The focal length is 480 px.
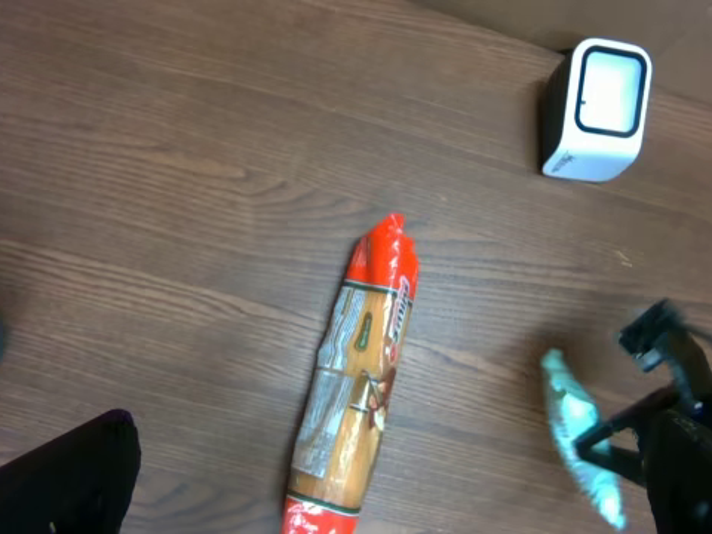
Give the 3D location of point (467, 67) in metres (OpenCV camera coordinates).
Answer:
(0.127, -0.226, 0.539)

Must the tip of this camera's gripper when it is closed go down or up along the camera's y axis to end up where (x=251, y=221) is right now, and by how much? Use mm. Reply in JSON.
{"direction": "up", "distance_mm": 77}

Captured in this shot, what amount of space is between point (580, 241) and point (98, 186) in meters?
0.486

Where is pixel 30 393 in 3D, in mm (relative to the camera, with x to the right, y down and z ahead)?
(-269, 105, 412)

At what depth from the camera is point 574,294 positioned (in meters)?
0.494

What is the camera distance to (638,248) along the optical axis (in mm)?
516

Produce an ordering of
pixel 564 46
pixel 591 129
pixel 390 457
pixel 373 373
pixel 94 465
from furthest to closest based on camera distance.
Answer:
pixel 564 46
pixel 591 129
pixel 390 457
pixel 373 373
pixel 94 465

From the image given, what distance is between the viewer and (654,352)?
0.318 metres

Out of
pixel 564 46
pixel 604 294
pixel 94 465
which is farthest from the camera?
pixel 564 46

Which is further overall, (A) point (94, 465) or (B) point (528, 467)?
(B) point (528, 467)

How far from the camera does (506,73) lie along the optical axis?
0.543 metres

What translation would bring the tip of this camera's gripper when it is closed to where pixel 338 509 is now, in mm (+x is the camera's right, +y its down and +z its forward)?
(-18, 152, 273)

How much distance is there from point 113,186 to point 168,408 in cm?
21.0

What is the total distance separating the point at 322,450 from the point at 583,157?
377mm

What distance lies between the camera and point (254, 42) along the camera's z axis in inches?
20.10

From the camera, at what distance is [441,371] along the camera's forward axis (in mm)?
458

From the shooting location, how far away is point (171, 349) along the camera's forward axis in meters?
0.433

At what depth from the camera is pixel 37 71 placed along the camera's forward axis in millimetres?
474

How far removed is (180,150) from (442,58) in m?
0.300

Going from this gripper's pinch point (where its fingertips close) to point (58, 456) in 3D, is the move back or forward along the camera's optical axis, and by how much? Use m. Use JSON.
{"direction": "back", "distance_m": 0.020}

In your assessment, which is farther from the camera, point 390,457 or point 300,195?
point 300,195

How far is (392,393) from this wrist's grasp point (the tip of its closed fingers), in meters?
0.365

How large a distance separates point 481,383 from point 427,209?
181mm

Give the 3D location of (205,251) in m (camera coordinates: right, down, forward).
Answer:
(-0.139, -0.014, 0.455)

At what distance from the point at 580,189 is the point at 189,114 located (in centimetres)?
42.1

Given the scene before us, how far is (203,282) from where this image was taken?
44.9 centimetres

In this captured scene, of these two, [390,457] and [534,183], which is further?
[534,183]
